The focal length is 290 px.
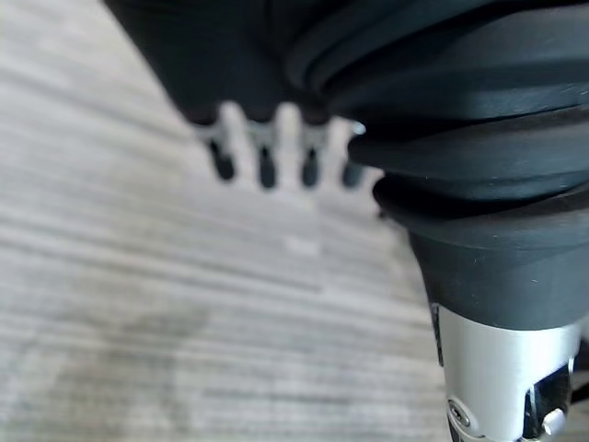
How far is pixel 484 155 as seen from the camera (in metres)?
0.061

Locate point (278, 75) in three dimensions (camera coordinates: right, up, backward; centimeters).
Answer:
(-0.7, 5.1, -9.1)

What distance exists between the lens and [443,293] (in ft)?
0.321

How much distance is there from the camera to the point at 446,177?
6.7cm

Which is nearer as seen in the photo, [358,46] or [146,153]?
[358,46]

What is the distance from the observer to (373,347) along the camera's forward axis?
0.469 m

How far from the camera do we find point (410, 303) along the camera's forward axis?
0.580 metres

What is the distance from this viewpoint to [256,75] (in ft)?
0.298

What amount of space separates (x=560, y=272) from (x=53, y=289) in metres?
0.389

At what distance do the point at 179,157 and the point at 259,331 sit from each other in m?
0.320

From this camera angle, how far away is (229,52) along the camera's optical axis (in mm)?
82

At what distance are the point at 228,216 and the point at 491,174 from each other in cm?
44.2

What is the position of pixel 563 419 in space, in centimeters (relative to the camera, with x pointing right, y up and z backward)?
(9.4, -6.5, -10.2)

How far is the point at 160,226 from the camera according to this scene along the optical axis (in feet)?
1.303

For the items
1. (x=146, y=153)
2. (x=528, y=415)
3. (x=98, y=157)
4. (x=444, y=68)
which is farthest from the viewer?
(x=146, y=153)

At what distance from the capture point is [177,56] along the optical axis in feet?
0.277

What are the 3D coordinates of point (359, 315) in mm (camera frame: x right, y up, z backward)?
(100, -134, -494)

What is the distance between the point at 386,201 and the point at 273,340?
33.9 cm

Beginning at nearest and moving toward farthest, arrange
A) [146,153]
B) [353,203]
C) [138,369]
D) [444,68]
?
[444,68], [138,369], [146,153], [353,203]

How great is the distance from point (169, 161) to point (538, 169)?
0.507 metres

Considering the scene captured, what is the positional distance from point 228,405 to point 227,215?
10.77 inches

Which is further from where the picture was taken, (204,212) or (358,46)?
(204,212)

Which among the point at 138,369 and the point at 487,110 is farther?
the point at 138,369
